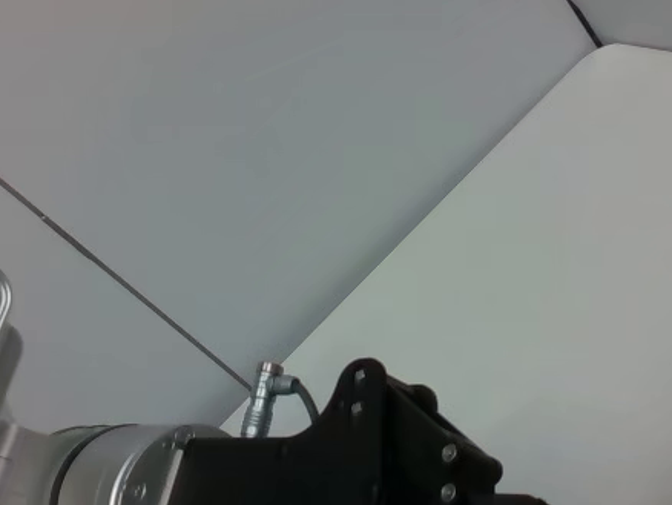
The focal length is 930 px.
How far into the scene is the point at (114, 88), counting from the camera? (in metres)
0.651
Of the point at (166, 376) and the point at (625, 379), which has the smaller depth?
point at (625, 379)
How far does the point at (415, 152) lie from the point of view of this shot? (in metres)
0.754
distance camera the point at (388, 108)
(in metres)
0.732
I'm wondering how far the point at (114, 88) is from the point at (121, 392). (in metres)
0.236
